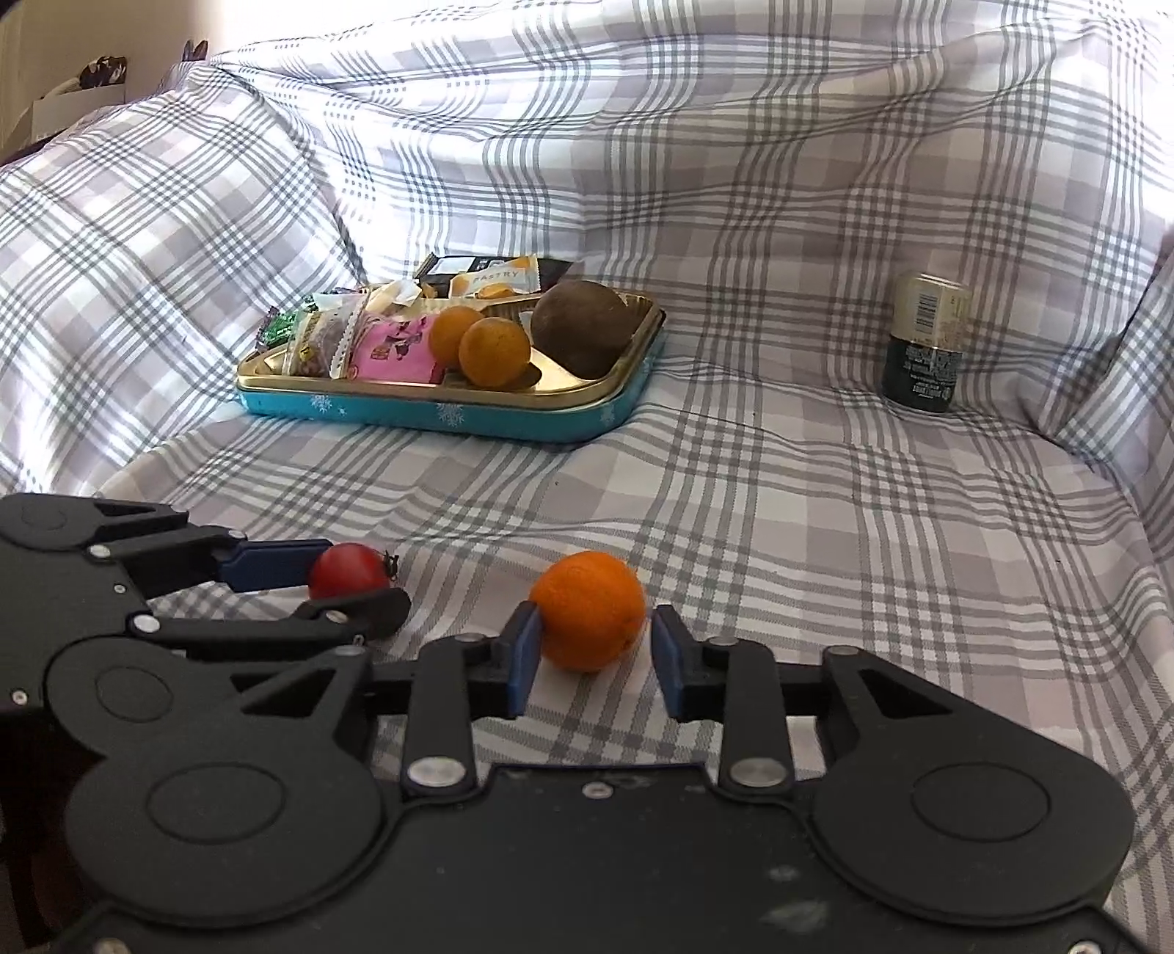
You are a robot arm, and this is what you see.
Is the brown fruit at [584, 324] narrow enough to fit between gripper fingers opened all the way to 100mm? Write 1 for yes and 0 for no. 1
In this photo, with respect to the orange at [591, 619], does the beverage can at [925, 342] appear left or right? right
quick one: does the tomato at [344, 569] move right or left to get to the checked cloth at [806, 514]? right
